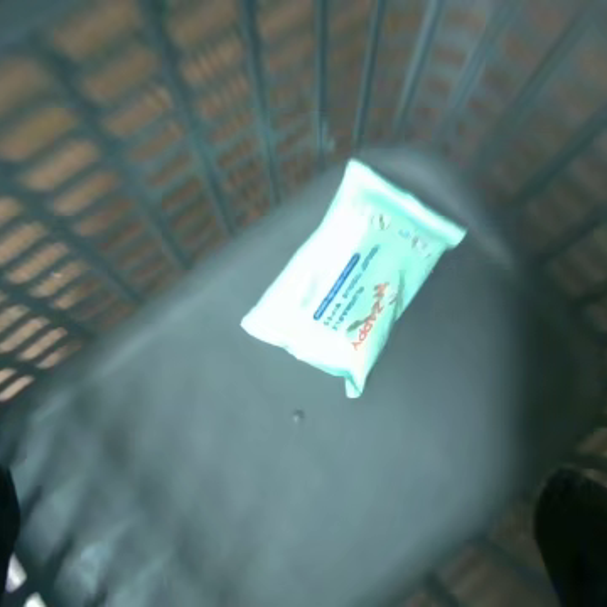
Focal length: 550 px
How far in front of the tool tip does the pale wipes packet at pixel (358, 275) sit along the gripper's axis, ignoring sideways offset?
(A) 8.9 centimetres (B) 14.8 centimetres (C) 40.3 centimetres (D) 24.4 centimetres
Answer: (D)
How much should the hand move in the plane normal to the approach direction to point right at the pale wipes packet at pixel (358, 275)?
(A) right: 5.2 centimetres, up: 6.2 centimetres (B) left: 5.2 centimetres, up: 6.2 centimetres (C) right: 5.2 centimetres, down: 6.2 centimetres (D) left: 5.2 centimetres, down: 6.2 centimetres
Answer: (C)
